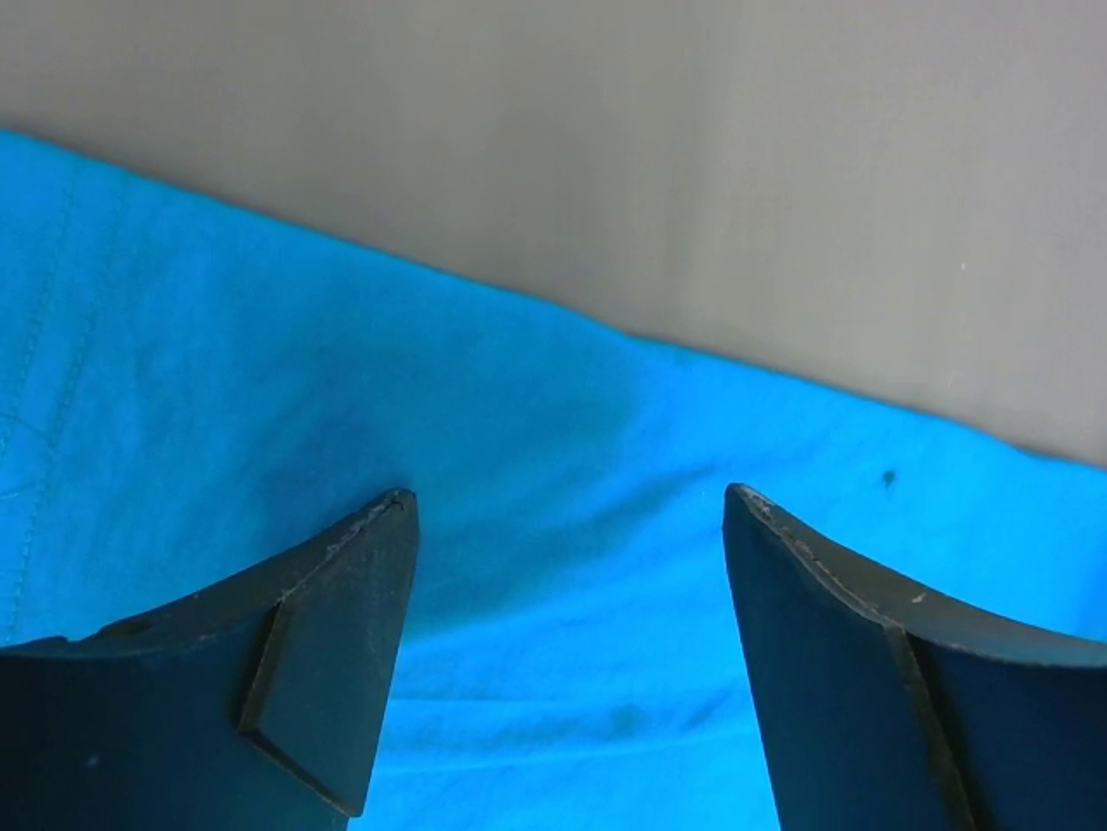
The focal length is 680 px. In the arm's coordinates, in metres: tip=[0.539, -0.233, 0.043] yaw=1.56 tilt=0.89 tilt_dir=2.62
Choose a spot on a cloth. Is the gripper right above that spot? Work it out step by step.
Cloth: at (225, 376)
Spot straight below the gripper: (529, 487)
Error right in the image: about -0.065 m
Error up in the image: about 0.030 m
Image right, in the arm's axes = (cos(yaw), sin(yaw)) = (cos(1.56), sin(1.56)) = (0.011, 1.000)
Image up, in the arm's axes = (-sin(yaw), cos(yaw)) = (-1.000, 0.011)
Move = error right * image right + error up * image up = -0.065 * (0.011, 1.000) + 0.030 * (-1.000, 0.011) = (-0.031, -0.065) m
New position = tip + move = (0.539, -0.233) + (-0.031, -0.065) = (0.508, -0.298) m
Length of the move = sqrt((-0.031)^2 + (-0.065)^2) = 0.072 m
Lined up (within 0.02 m)? 0.072 >= 0.02, so no
